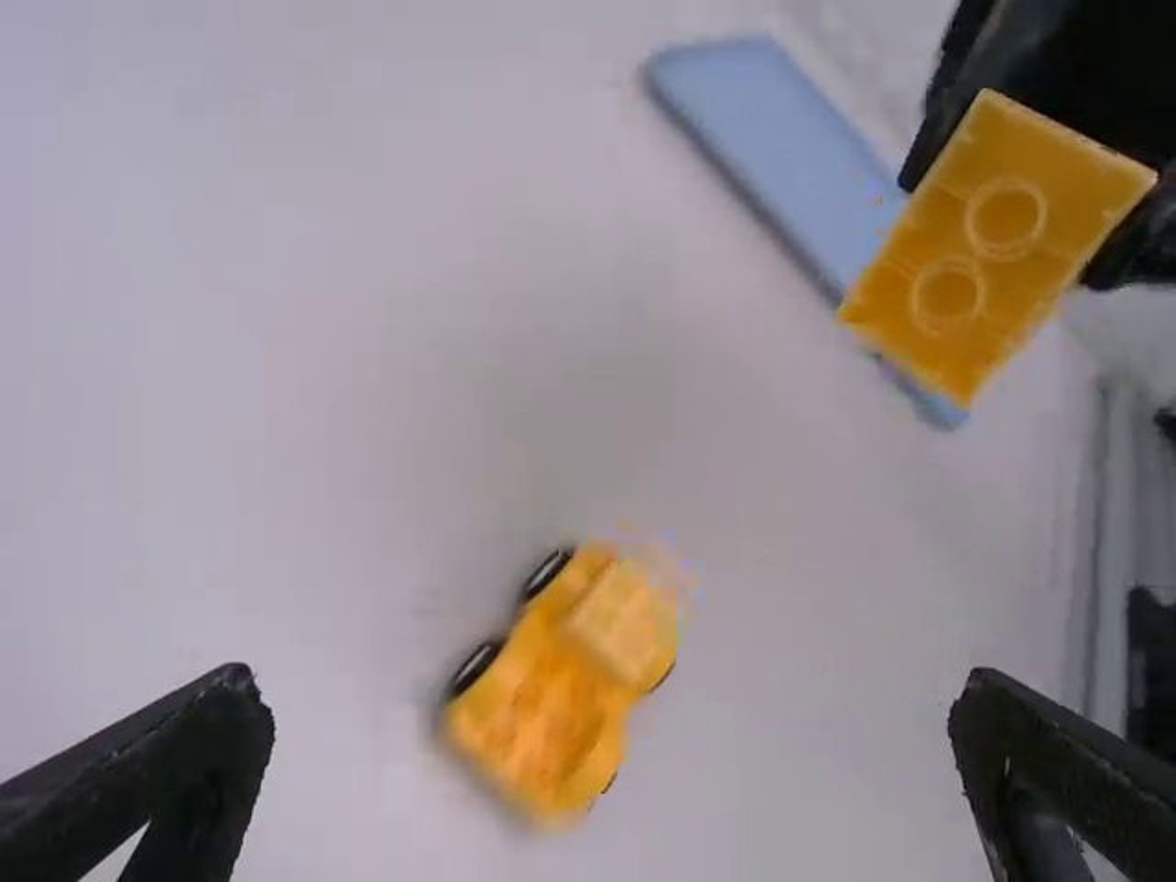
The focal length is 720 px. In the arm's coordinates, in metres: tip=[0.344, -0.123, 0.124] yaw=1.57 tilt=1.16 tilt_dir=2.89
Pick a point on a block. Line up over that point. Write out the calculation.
Block: at (991, 228)
Where the gripper would land: (331, 850)
Error right in the image ≈ 0.046 m
Error up in the image ≈ 0.073 m
Image right, in the arm's axes = (cos(yaw), sin(yaw)) = (cos(1.57), sin(1.57)) = (0.001, 1.000)
Image up, in the arm's axes = (-sin(yaw), cos(yaw)) = (-1.000, 0.001)
Move = error right × image right + error up × image up = 0.046 × (0.001, 1.000) + 0.073 × (-1.000, 0.001) = (-0.073, 0.046) m
New position = tip + move = (0.344, -0.123) + (-0.073, 0.046) = (0.271, -0.077) m
Length of the move = √((-0.073)² + 0.046²) = 0.086 m
Lined up to begin with (within 0.02 m)? 0.086 ≥ 0.02, so no
